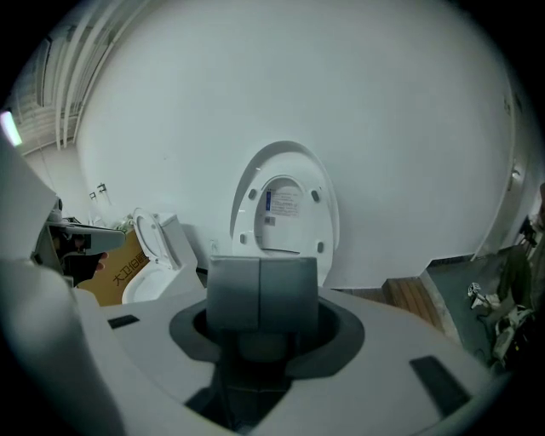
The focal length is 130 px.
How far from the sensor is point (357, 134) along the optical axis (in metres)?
0.393

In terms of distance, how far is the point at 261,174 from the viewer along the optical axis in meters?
0.469

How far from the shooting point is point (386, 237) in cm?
56.4

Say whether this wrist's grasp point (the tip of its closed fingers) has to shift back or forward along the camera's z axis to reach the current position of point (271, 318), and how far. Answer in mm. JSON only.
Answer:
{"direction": "back", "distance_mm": 41}

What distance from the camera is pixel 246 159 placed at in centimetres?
54.2

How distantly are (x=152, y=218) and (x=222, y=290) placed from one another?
0.791 metres

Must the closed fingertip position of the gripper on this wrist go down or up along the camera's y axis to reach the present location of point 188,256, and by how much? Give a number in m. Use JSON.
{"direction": "down", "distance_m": 0.200}

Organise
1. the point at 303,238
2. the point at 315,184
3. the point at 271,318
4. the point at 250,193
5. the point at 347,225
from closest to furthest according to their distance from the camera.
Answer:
1. the point at 271,318
2. the point at 315,184
3. the point at 250,193
4. the point at 303,238
5. the point at 347,225

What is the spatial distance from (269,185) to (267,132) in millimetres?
228

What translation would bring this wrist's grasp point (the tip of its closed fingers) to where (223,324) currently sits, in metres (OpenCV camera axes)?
(-0.020, 0.009, -0.045)

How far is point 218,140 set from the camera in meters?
0.521

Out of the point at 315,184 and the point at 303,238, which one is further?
the point at 303,238

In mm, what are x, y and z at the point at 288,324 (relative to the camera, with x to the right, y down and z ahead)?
(11, 63, 65)

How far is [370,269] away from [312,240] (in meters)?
0.631

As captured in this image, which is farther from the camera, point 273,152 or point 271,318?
point 273,152

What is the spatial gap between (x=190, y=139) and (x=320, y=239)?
769 millimetres

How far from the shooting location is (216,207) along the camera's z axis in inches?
27.97

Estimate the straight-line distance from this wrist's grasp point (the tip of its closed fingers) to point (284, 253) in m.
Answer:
0.471

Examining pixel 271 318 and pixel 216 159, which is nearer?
pixel 271 318

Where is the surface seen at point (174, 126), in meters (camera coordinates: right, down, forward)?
(-0.516, -0.510, 0.510)

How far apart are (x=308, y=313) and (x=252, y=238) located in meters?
0.439

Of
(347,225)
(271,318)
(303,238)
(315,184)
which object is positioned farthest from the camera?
(347,225)

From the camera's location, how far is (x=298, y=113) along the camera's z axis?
0.409m

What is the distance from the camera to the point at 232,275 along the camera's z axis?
0.227ft

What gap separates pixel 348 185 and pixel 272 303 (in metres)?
0.585

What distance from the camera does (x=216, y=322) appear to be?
6.2 centimetres

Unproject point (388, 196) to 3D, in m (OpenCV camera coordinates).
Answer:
(0.557, -0.112, 0.469)
